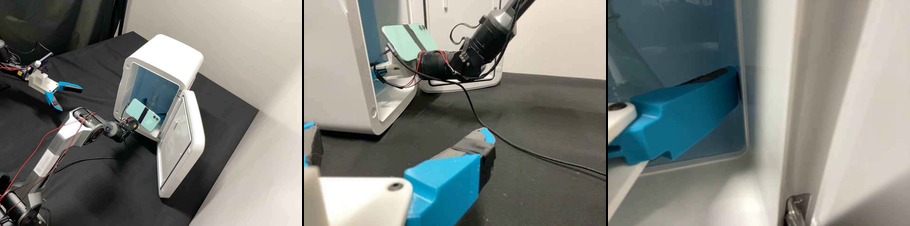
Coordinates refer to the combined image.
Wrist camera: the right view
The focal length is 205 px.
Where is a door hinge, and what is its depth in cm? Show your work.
Pixel: (797, 209)
Endpoints: (785, 207), (806, 211)
Size in pixels = √((806 - 785)² + (211 - 207)²) = 21 px
Actual size ≈ 1.0 cm
Distance = focal length · actual size / size in pixels = 205 · 1.0 / 21 = 9.8 cm
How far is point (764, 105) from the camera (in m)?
0.097
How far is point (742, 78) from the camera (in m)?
0.133
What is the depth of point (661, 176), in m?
0.165
